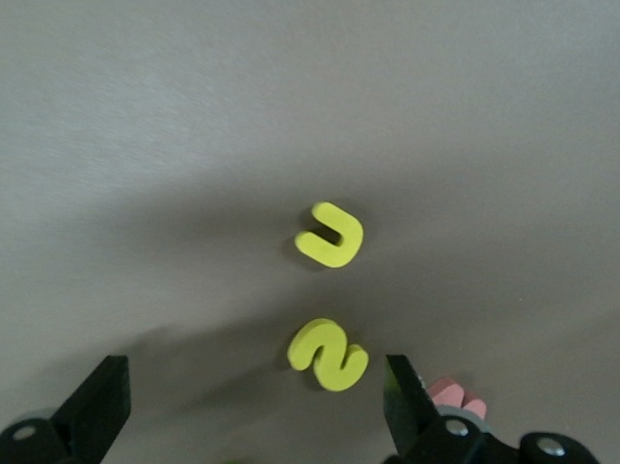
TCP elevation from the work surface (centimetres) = 2
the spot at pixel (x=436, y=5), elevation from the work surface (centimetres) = 0
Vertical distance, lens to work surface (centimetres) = 18
